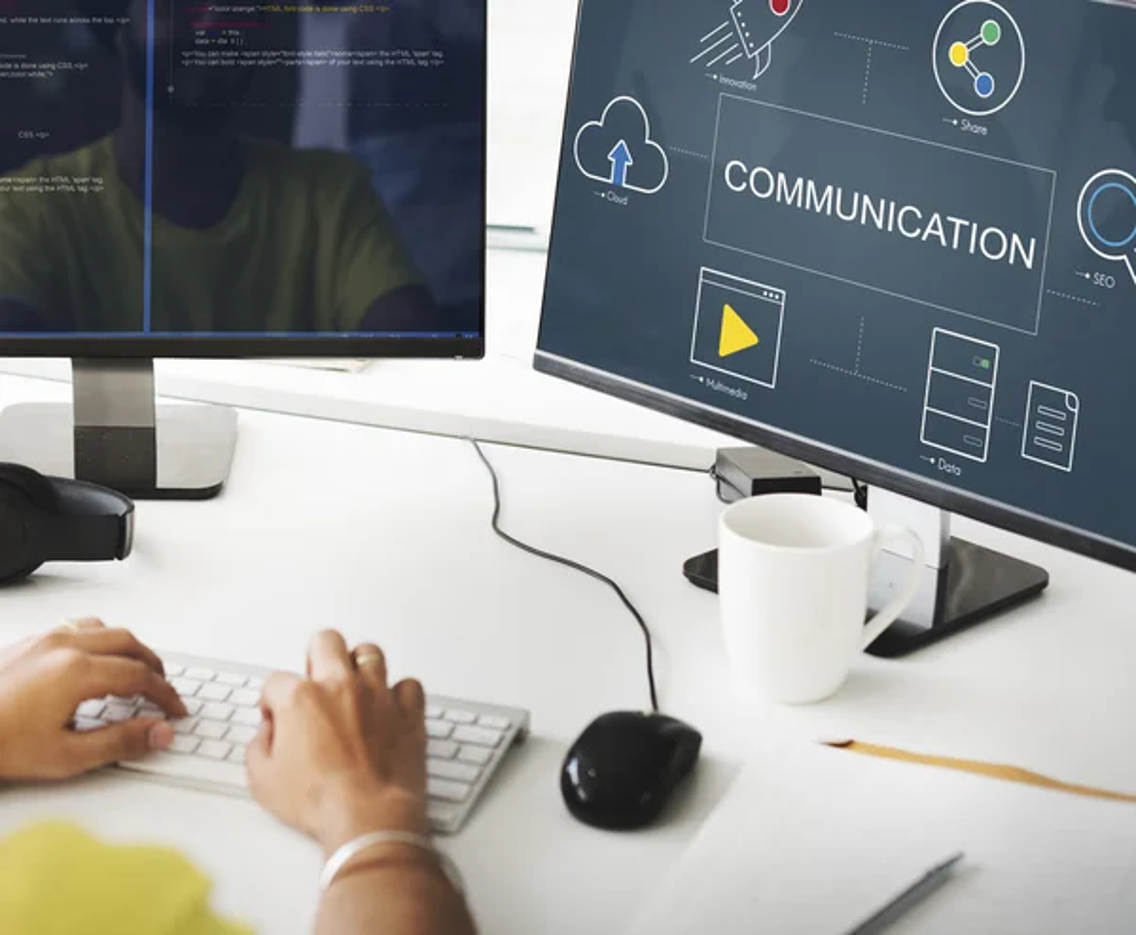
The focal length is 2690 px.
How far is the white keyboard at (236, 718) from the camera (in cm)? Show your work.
Edges: (78, 706), (493, 772)
Physical span ≈ 22.8 cm
Apparent span = √((493 − 78)² + (772 − 706)²) = 420 px
Depth = focal length × physical span / apparent span = 2690 × 22.8 / 420 = 146.0 cm
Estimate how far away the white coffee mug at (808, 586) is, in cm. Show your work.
Edges: (817, 495), (817, 702)
Physical span ≈ 11.7 cm
Apparent span = 702 − 495 = 207 px
Depth = focal length × physical span / apparent span = 2690 × 11.7 / 207 = 152.0 cm
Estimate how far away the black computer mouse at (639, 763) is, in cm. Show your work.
Edges: (561, 766), (694, 766)
Physical span ≈ 7.0 cm
Apparent span = 694 − 561 = 133 px
Depth = focal length × physical span / apparent span = 2690 × 7.0 / 133 = 141.6 cm
